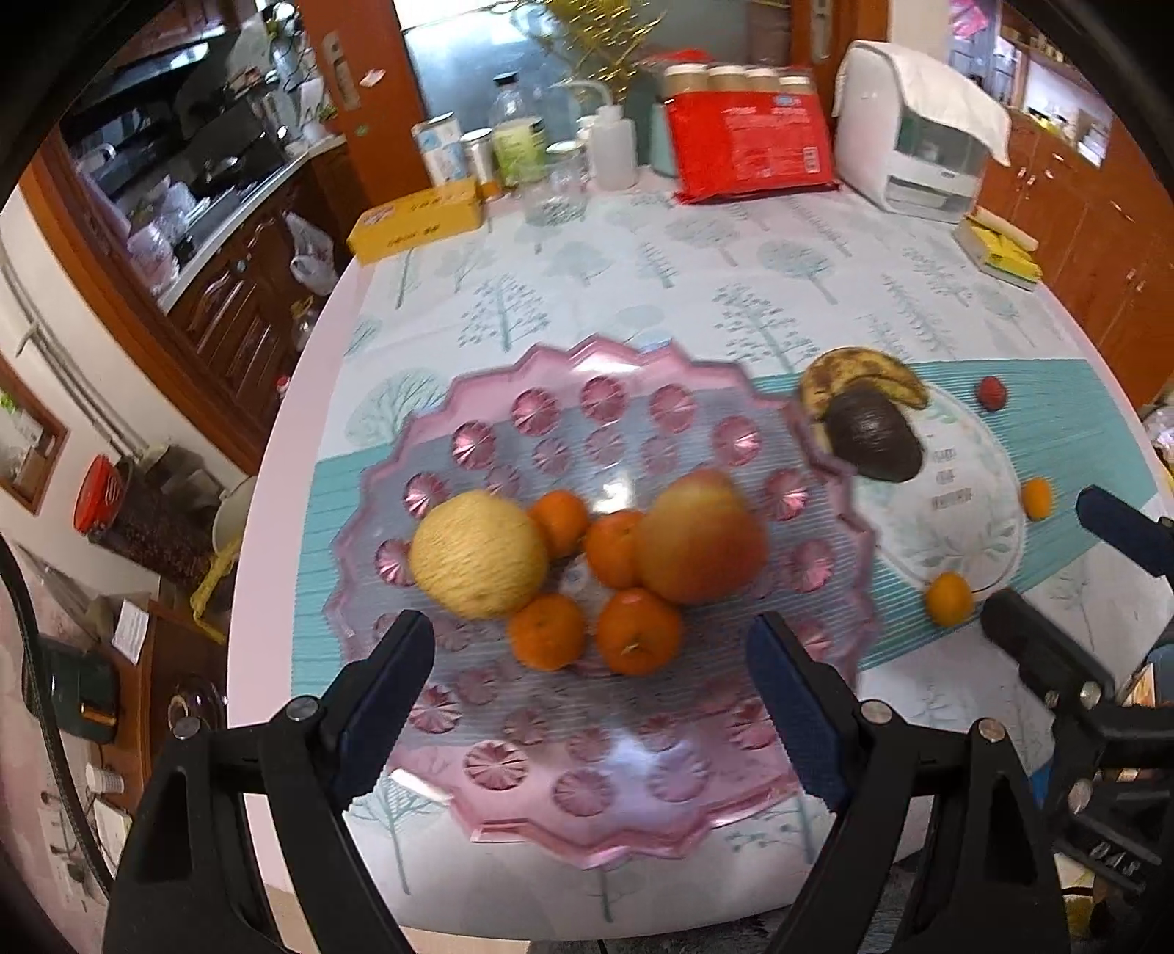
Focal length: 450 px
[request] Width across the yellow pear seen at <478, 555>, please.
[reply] 6.3 centimeters wide.
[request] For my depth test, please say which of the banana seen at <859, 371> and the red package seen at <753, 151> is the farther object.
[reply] The red package is farther.
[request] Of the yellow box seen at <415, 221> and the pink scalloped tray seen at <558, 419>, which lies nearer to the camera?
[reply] The pink scalloped tray, I think.
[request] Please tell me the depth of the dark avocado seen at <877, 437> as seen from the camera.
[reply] The camera is 24.3 centimeters from the dark avocado seen at <877, 437>.
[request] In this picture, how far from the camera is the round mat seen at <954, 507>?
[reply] 25.7 centimeters, roughly.
